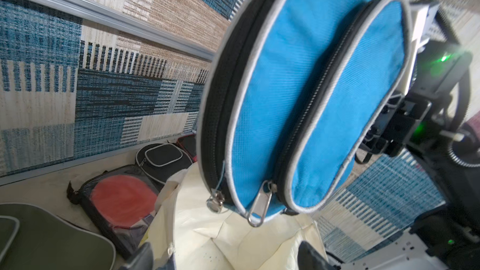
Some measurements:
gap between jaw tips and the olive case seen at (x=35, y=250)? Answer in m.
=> 0.445 metres
